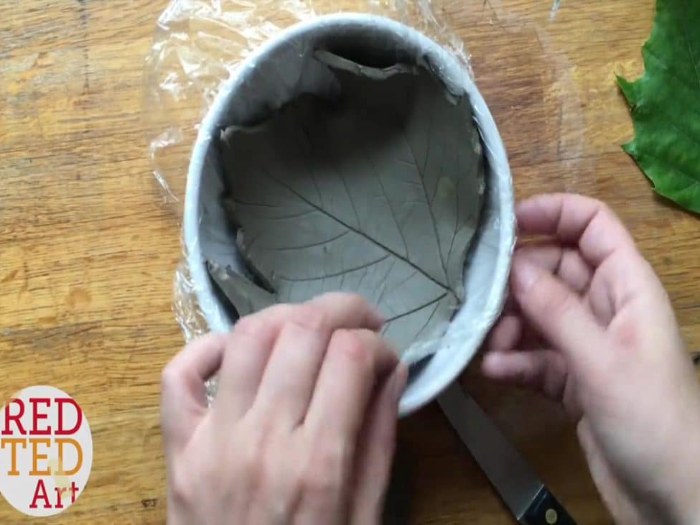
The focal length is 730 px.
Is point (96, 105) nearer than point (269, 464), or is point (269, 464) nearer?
point (269, 464)

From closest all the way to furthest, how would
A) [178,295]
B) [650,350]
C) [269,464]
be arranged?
[269,464]
[650,350]
[178,295]

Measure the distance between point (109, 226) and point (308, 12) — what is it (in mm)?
204

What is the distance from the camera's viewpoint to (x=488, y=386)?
1.65ft

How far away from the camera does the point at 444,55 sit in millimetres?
421

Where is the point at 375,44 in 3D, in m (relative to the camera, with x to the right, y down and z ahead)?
(0.02, -0.13, 0.43)

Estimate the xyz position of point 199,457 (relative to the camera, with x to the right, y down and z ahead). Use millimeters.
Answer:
(-65, 84, 313)

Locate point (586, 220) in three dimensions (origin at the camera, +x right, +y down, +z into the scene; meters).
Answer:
(0.15, -0.03, 0.45)

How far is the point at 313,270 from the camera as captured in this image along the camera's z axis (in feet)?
1.51

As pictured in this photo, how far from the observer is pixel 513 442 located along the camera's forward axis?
502 millimetres

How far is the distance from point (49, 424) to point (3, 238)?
0.14m

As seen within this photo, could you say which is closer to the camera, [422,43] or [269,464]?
[269,464]

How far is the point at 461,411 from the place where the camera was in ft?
1.61

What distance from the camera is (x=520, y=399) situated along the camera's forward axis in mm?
503

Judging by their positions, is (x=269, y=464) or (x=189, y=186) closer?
(x=269, y=464)

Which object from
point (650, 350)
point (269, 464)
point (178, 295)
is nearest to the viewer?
point (269, 464)

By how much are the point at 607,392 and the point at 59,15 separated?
17.7 inches

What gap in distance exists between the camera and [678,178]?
0.52 meters

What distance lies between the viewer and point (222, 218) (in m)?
0.45

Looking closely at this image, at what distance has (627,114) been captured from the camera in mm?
526

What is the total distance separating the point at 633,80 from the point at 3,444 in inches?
20.5

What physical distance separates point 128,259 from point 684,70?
421 mm

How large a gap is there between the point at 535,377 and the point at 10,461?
1.21ft
